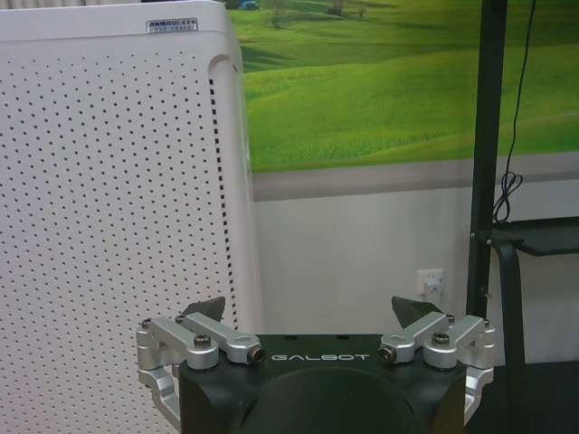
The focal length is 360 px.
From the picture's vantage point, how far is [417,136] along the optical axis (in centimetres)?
103.1

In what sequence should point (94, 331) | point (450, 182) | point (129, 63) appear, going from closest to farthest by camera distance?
point (129, 63) < point (94, 331) < point (450, 182)

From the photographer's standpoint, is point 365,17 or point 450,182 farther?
point 450,182

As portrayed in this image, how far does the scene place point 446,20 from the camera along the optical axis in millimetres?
963

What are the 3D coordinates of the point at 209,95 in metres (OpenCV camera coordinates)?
(-0.116, -0.180, 0.503)

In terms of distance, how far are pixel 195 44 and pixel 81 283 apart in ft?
1.312

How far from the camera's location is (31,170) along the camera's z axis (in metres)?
0.516

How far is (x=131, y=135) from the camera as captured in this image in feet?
1.673

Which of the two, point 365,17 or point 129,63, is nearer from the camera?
point 129,63

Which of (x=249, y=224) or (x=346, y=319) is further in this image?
(x=346, y=319)

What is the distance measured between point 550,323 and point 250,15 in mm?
1335

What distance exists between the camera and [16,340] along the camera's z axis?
1.889 ft

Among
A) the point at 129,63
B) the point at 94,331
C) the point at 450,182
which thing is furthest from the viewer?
the point at 450,182

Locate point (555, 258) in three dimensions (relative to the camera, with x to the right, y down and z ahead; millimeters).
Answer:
(838, 114, 1122)

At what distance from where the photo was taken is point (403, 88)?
1.000 metres

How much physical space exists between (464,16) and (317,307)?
36.98 inches

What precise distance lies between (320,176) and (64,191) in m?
0.681

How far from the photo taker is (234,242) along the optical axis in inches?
22.17

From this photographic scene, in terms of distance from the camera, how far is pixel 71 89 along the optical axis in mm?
494

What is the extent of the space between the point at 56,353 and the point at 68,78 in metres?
0.433

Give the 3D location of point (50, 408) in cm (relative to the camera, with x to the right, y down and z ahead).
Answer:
(-41.3, 31.9, 60.6)

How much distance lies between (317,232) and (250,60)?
1.729 ft

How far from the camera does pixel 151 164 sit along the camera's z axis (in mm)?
520
